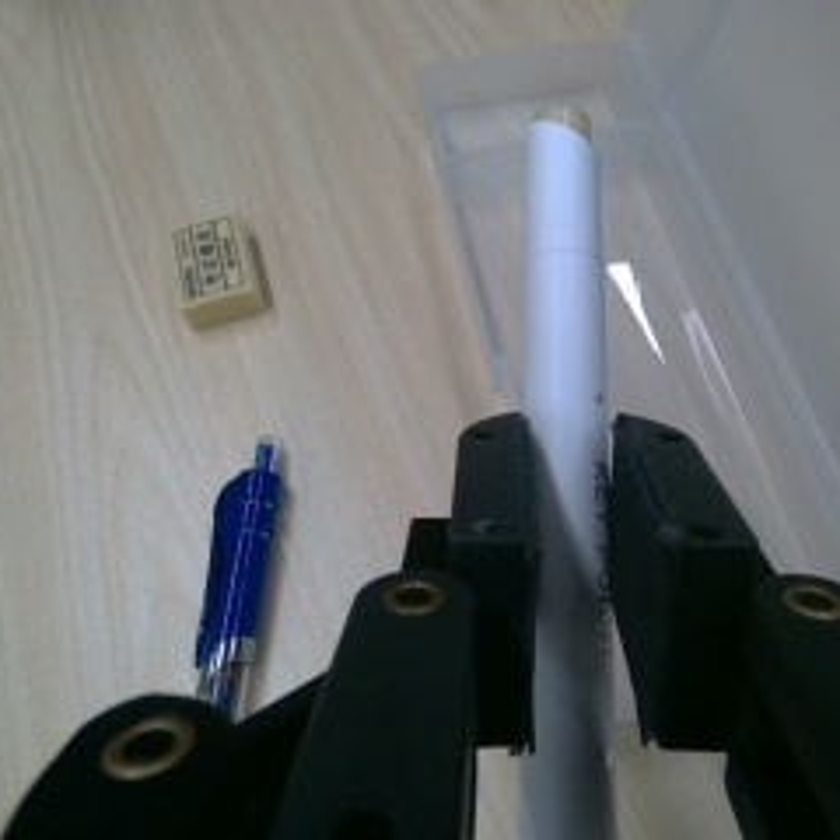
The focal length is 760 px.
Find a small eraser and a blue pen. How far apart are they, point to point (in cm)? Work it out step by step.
Small eraser: pixel (222, 295), depth ≈ 22.1 cm
Blue pen: pixel (250, 498), depth ≈ 19.6 cm
Offset across the image ≈ 5.9 cm
Depth offset = 22.1 − 19.6 = 2.5 cm
Total distance = √(offset across the image² + depth offset²) = √(5.9² + 2.5²) = 6.4 cm
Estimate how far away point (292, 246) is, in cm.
24.4
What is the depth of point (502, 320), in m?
0.232
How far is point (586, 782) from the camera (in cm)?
8.2
